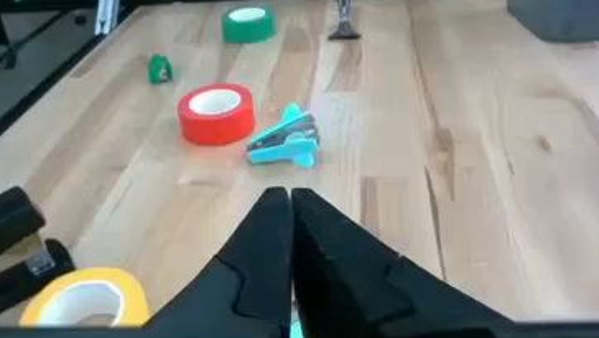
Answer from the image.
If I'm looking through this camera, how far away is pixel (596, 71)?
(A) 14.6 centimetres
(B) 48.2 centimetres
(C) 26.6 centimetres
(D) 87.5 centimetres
(B)
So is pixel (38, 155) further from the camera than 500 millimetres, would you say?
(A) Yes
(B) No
(B)
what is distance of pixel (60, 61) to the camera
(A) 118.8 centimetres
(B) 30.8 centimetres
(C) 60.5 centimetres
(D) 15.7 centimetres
(C)
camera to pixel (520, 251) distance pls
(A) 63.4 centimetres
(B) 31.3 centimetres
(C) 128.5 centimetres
(B)
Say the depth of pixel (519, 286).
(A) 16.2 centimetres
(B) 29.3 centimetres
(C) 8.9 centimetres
(B)
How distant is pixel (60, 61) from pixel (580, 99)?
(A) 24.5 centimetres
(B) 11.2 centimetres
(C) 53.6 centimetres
(C)
